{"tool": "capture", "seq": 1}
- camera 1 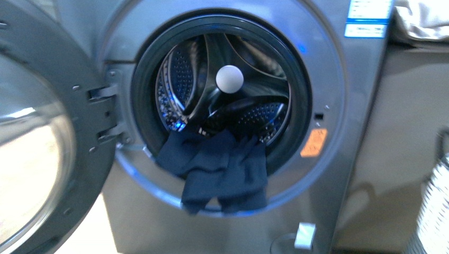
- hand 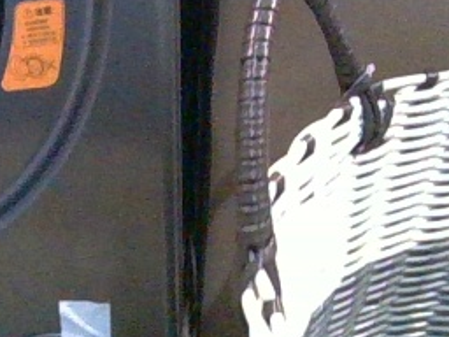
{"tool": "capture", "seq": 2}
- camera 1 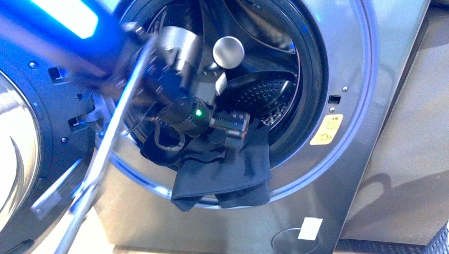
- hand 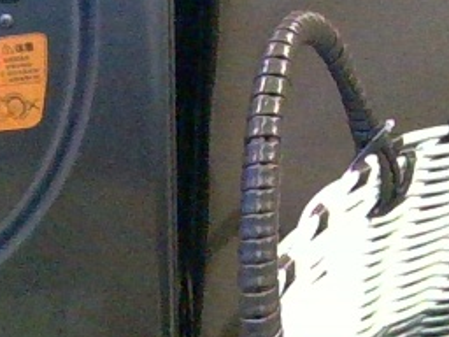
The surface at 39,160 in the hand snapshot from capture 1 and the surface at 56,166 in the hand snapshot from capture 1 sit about 1.1 centimeters from each other.
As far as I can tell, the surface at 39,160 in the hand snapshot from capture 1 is 41.8 centimeters from the camera.
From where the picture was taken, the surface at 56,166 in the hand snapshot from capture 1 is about 41.9 centimeters away.
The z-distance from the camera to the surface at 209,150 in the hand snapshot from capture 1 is 45.1 centimeters.
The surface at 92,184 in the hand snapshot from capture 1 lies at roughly 42.8 centimeters from the camera.
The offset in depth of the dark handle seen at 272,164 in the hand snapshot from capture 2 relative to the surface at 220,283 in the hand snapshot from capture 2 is -30.3 centimeters.
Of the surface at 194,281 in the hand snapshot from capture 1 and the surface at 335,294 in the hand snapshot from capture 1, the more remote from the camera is the surface at 194,281 in the hand snapshot from capture 1.
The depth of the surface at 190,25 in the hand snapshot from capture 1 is 40.1 centimeters.
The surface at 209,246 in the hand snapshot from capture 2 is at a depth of 48.8 centimeters.
